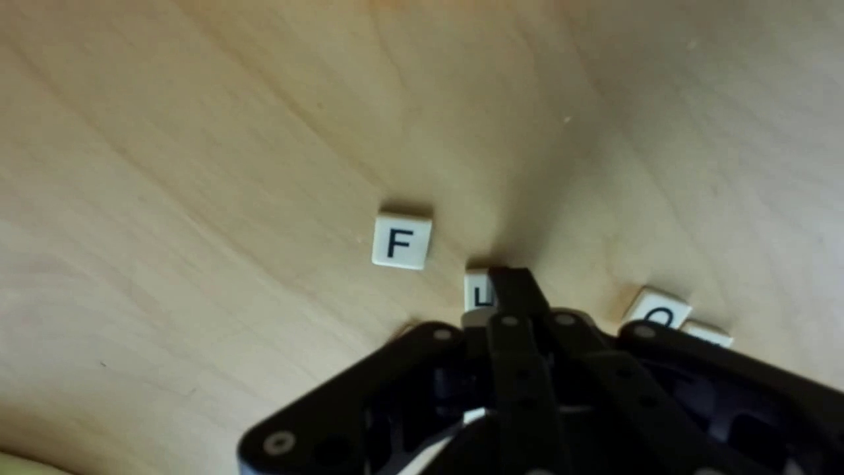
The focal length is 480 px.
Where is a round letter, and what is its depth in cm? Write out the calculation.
Position in the image: (658, 310)
Edges: (631, 304), (691, 310)
Span in pixels = √((691 - 631)² + (310 - 304)²) = 60 px
Actual span ≈ 2.2 cm
Depth = focal length × actual span / span in pixels = 480 × 2.2 / 60 = 17.6 cm
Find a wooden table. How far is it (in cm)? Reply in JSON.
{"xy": [197, 131], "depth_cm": 15.4}
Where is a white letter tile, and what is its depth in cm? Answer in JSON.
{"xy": [479, 290], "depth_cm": 17.4}
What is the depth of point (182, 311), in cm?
18.5
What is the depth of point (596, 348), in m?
0.115
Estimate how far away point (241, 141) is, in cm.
15.5
